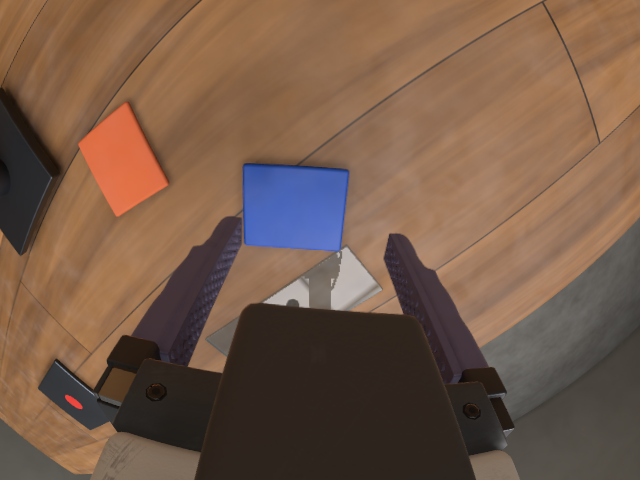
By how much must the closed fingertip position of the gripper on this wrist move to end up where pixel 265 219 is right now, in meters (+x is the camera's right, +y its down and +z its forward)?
(-0.034, -0.013, 0.038)

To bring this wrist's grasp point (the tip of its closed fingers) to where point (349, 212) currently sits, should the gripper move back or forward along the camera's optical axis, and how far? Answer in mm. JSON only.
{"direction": "forward", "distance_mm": 42}

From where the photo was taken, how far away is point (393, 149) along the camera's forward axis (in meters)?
0.191

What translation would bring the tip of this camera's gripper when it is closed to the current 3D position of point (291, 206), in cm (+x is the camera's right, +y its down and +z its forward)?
(-1.6, -2.1, 3.5)

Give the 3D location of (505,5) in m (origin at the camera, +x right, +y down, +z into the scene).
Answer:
(0.129, -0.163, 0.141)

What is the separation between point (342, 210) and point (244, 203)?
0.066 meters

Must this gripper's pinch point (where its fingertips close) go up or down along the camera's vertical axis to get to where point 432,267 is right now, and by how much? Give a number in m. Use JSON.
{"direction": "down", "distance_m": 0.023}

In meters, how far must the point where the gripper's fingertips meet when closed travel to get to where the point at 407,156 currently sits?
0.085

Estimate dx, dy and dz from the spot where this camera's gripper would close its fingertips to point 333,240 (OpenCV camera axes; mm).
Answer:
(12, 1, 46)

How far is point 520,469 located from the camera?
1561mm

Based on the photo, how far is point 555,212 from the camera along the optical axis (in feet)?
0.686

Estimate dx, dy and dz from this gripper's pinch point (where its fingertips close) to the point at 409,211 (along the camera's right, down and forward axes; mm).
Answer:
(66, -19, 42)

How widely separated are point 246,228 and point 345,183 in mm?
75

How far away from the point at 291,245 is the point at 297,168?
0.055 meters

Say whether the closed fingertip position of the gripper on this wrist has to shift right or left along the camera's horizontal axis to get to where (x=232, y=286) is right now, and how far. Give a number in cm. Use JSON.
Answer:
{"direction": "left", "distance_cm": 6.7}

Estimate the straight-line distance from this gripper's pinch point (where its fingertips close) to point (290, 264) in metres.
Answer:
0.066

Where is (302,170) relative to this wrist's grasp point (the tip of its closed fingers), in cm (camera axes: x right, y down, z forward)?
(-0.8, -4.4, 2.4)

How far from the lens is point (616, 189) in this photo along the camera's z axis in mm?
197

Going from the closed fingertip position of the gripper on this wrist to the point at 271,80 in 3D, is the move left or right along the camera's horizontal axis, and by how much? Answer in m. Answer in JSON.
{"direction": "left", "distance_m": 0.027}

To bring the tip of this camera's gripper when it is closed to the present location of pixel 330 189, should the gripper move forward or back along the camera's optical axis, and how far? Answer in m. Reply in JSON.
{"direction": "forward", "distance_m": 0.029}
